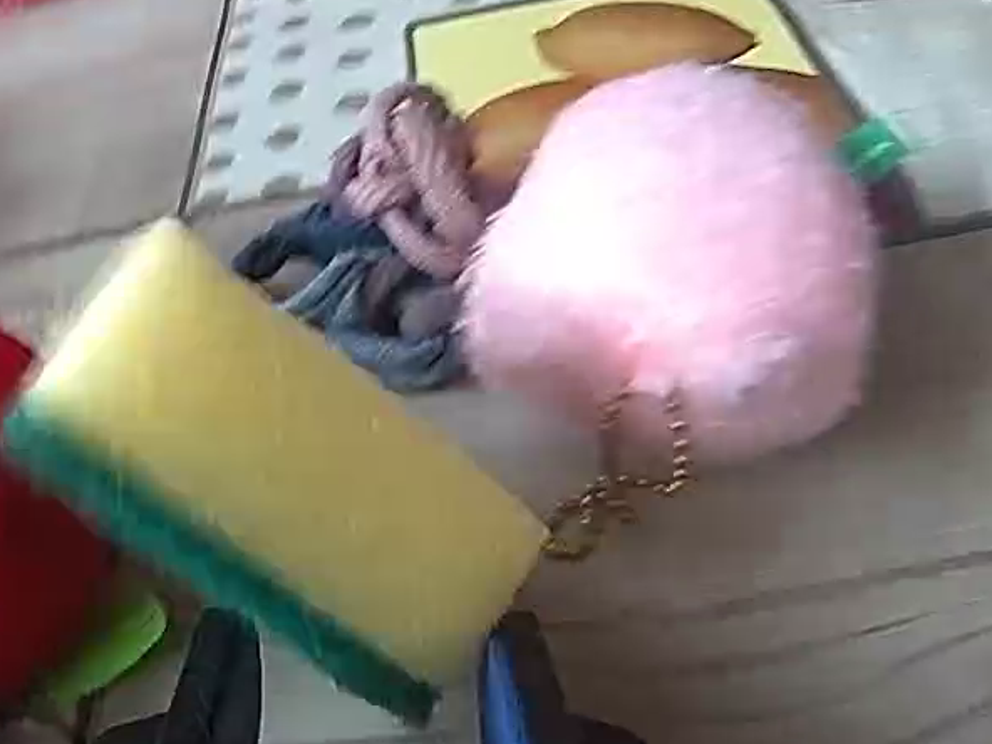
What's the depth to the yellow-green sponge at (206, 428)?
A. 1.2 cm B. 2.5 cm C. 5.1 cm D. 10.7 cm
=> D.
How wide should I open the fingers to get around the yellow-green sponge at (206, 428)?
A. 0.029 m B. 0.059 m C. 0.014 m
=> A.
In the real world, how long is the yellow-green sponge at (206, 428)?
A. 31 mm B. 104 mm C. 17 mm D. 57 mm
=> D.
